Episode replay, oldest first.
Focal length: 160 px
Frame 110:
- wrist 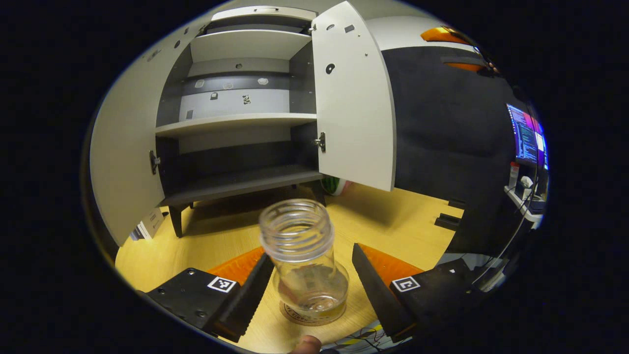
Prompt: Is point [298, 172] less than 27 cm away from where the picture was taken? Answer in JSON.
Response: {"answer": false}

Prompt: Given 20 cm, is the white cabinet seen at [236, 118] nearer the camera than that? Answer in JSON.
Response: {"answer": false}

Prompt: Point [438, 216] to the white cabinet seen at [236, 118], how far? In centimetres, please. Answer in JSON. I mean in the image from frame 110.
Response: {"answer_cm": 63.8}

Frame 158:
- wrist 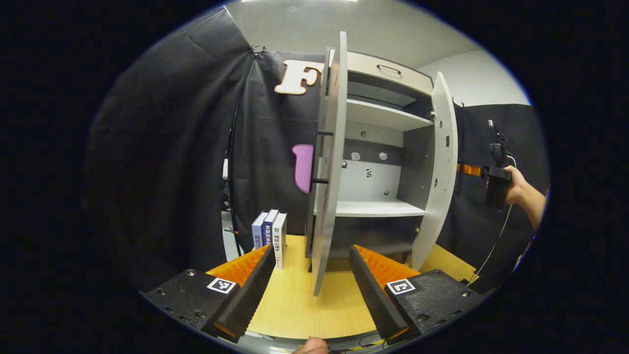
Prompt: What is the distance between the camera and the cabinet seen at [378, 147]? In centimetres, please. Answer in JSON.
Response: {"answer_cm": 75.1}

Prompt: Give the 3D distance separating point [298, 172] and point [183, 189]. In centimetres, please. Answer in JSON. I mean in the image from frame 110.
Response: {"answer_cm": 36.5}

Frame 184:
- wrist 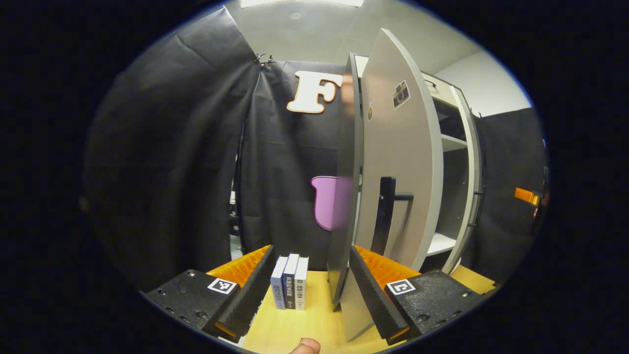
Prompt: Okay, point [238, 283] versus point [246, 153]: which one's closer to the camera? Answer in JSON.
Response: {"answer": "point [238, 283]"}

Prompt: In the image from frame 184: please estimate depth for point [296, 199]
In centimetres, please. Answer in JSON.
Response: {"answer_cm": 68.8}

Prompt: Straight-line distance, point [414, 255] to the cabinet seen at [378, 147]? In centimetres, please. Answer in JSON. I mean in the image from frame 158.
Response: {"answer_cm": 62.2}

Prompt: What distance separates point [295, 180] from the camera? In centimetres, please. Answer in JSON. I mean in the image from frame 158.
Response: {"answer_cm": 83.1}

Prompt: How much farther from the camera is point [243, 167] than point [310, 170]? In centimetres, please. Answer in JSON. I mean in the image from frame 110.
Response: {"answer_cm": 8.3}

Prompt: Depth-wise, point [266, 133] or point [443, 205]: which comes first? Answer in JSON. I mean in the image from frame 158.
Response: {"answer": "point [443, 205]"}

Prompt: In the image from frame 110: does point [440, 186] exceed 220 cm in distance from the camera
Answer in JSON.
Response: {"answer": false}

